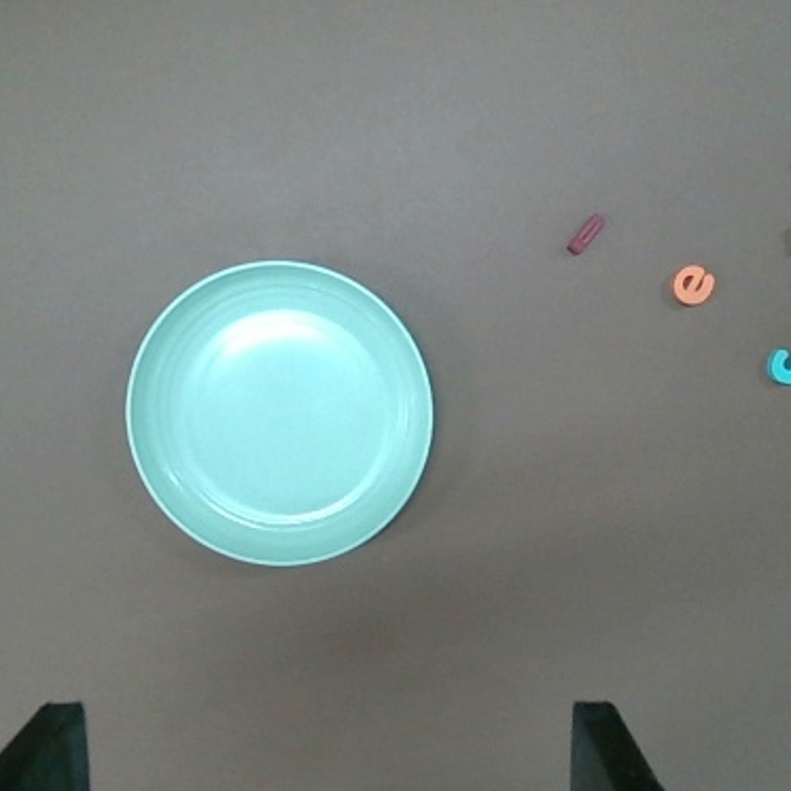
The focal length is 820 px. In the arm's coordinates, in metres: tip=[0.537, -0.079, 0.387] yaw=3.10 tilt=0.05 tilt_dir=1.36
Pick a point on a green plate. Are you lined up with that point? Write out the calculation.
Green plate: pixel (280, 401)
Where the gripper would land: (374, 422)
Gap right in the picture: about -0.062 m
Gap up in the picture: about 0.015 m
Picture right, in the arm's axes = (cos(yaw), sin(yaw)) = (cos(3.10), sin(3.10)) = (-0.999, 0.042)
Picture up, in the arm's axes = (-sin(yaw), cos(yaw)) = (-0.042, -0.999)
Move = gap right * picture right + gap up * picture up = -0.062 * (-0.999, 0.042) + 0.015 * (-0.042, -0.999) = (0.061, -0.018) m
Goal = tip + move = (0.537, -0.079) + (0.061, -0.018) = (0.598, -0.097) m
Distance to move = sqrt(0.061^2 + (-0.018)^2) = 0.064 m
Lined up (within 0.02 m)? 0.064 >= 0.02, so no
